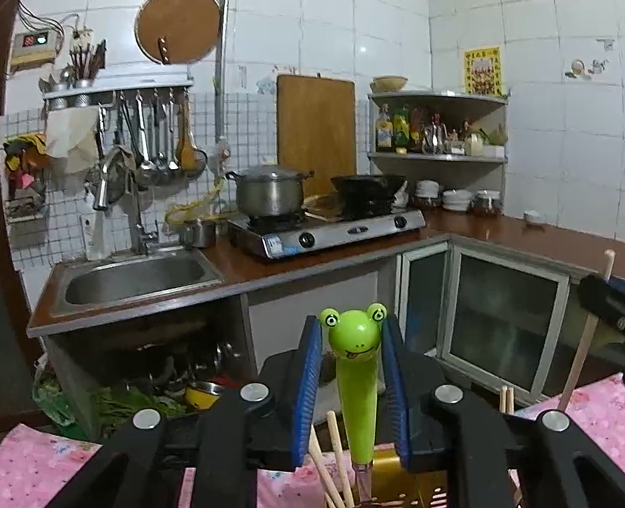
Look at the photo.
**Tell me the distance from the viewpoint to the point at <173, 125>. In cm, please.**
around 122 centimetres

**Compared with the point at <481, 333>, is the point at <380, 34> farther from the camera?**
yes

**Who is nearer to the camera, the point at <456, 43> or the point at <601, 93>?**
the point at <601, 93>

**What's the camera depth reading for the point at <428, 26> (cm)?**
around 181 centimetres

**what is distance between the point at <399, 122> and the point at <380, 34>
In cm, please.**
around 55 centimetres

